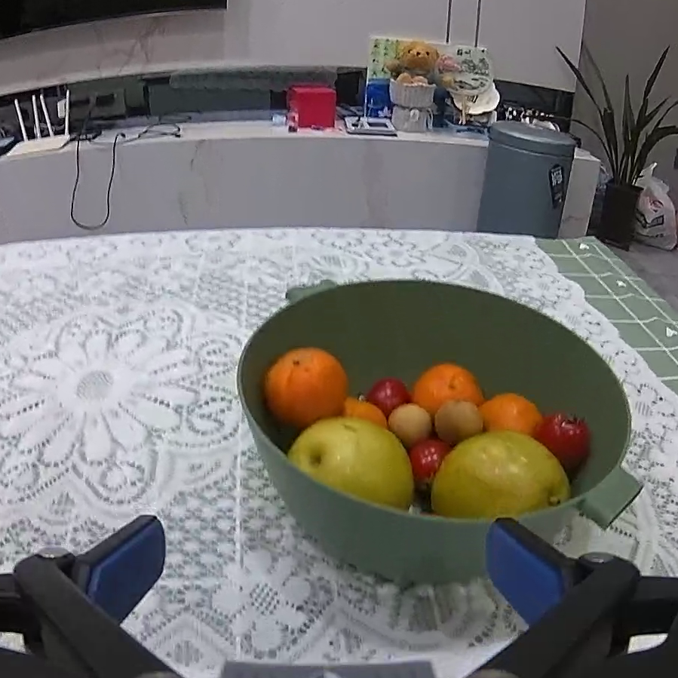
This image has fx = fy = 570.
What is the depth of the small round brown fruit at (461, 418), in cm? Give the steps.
Actual size ≈ 2.6 cm
Opposite edges: (436, 431), (478, 410)
Size in pixels = √((478 - 436)² + (431 - 410)²) = 47 px
Depth = focal length · actual size / size in pixels = 570 · 2.6 / 47 = 31.5 cm
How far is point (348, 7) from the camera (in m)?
1.50
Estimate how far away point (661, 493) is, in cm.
31.9
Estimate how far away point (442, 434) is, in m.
0.32
